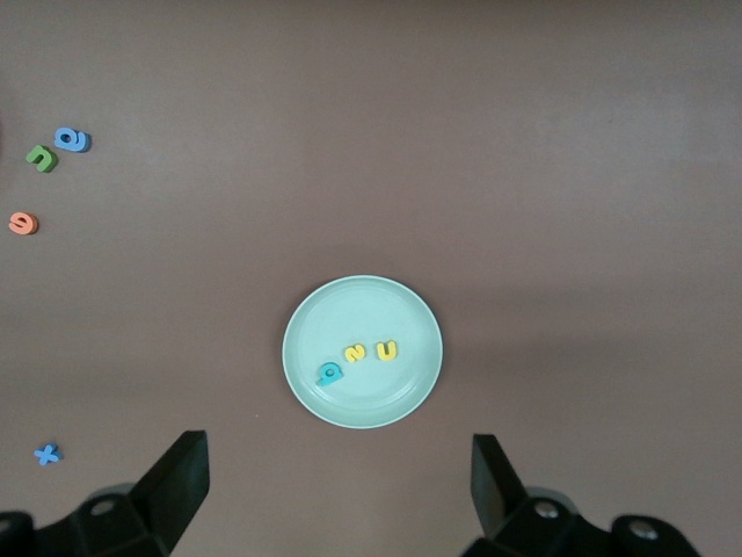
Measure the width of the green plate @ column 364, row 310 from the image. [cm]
19.7 centimetres
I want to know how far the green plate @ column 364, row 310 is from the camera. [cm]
56.6 centimetres
